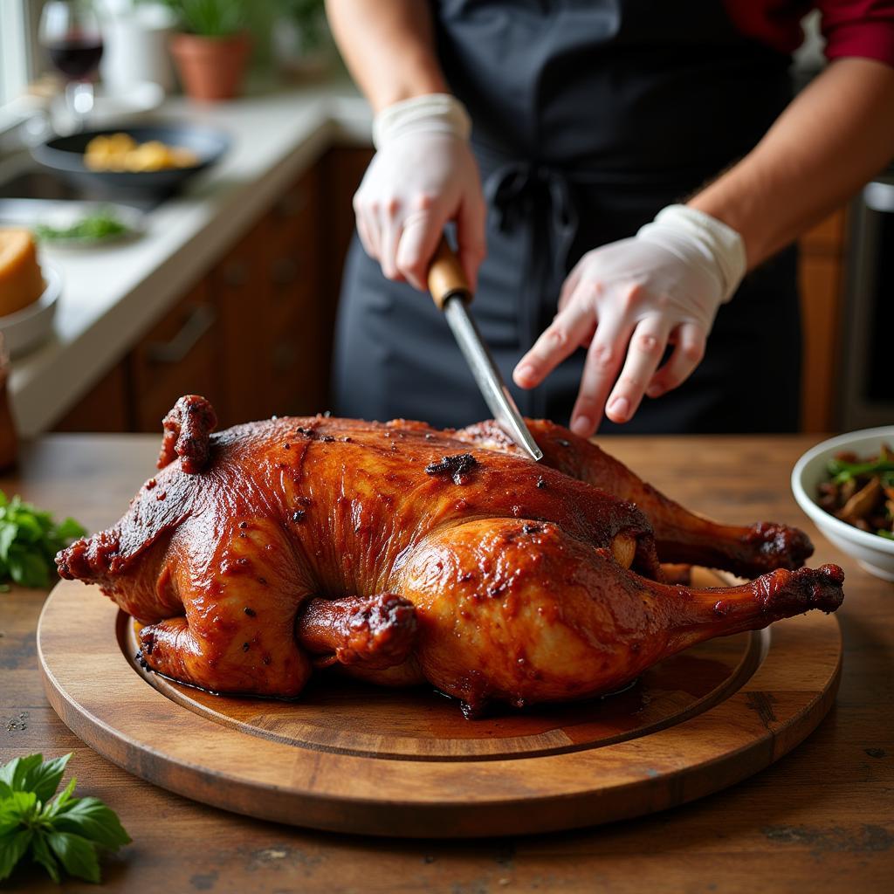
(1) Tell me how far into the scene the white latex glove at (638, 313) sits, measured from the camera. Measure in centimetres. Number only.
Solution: 158.1
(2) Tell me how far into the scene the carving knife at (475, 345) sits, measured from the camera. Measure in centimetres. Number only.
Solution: 153.1
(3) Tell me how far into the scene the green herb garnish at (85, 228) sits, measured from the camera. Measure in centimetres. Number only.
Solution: 229.4
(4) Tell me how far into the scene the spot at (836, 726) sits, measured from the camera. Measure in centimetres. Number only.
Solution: 137.9
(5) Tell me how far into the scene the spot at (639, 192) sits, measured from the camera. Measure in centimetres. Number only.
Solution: 196.5
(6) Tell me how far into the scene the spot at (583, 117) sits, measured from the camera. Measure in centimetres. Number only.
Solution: 191.3
